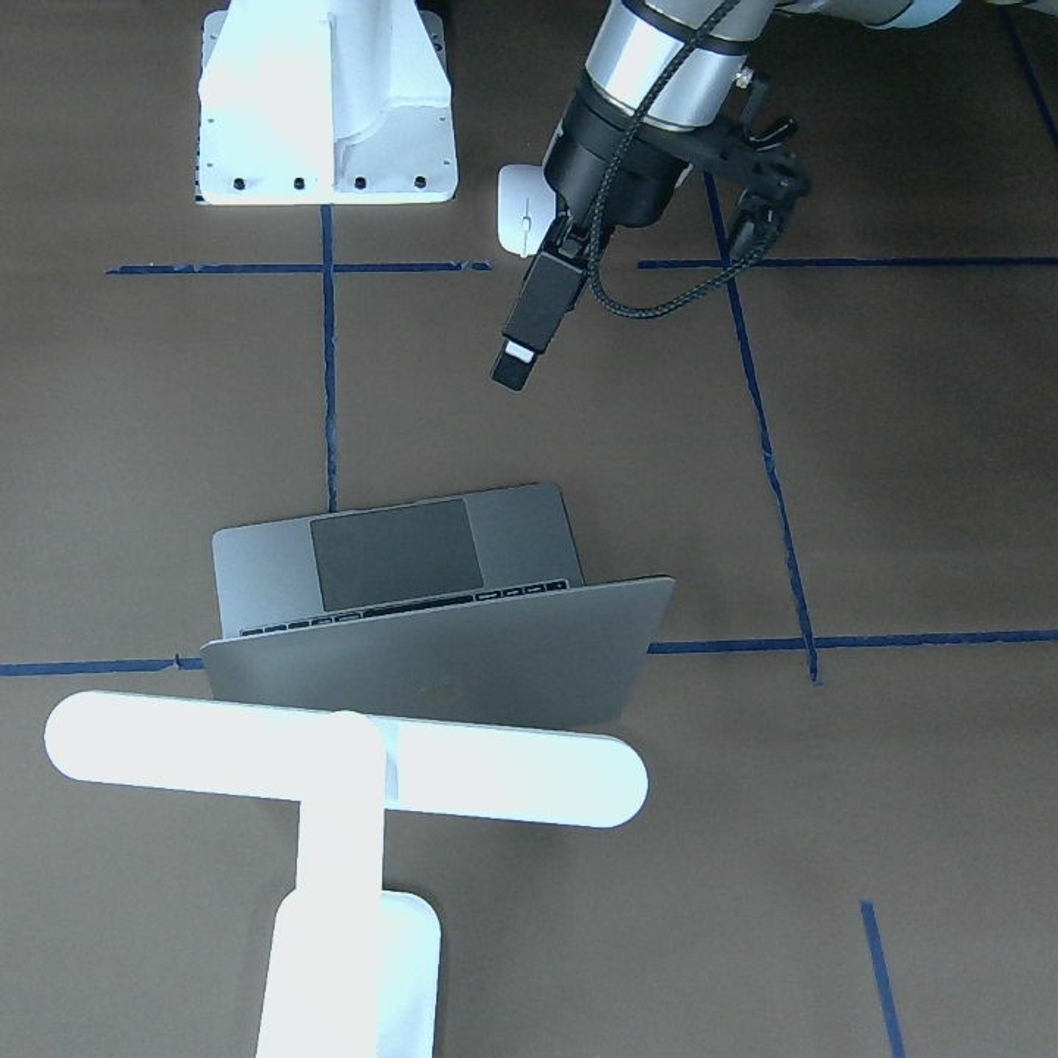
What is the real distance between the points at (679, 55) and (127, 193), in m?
0.681
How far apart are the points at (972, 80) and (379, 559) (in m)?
0.892
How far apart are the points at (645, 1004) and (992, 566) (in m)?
0.489
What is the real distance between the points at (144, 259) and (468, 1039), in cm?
74.8
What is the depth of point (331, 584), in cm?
84.7
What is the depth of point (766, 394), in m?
0.963
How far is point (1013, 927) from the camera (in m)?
0.774
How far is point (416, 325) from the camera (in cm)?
97.2
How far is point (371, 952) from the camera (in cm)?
42.1
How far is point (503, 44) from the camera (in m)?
1.132
